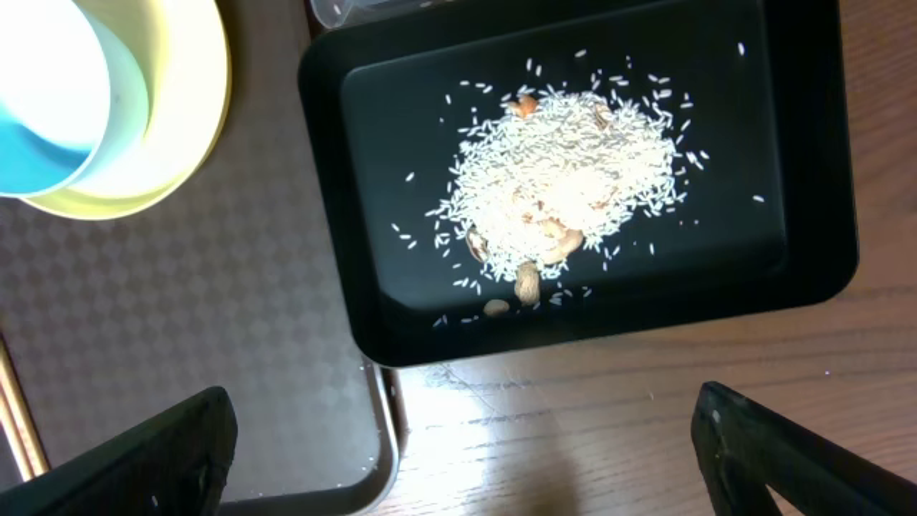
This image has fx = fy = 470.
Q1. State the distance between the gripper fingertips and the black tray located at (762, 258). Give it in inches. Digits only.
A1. 10.3

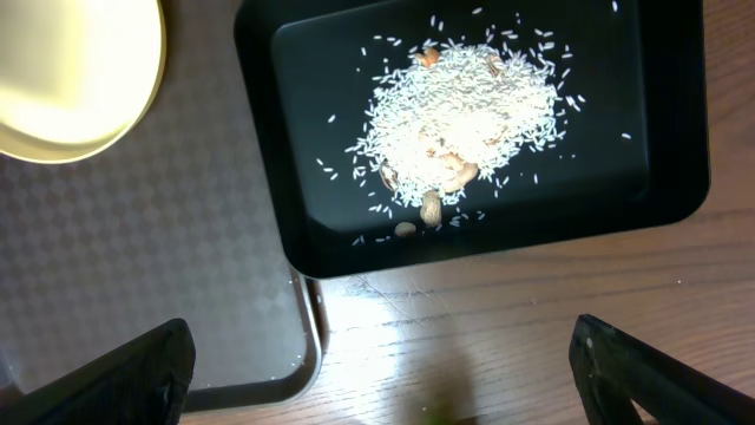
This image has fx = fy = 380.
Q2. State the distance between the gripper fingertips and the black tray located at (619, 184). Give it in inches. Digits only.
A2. 10.0

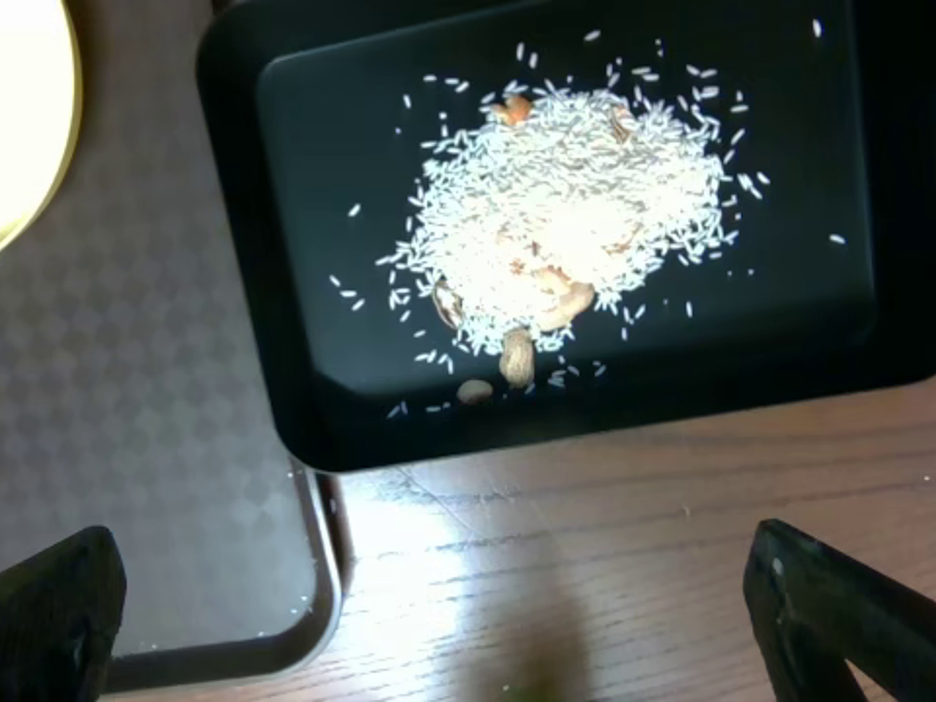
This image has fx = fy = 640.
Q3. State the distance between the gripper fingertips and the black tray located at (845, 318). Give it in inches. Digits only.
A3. 10.3

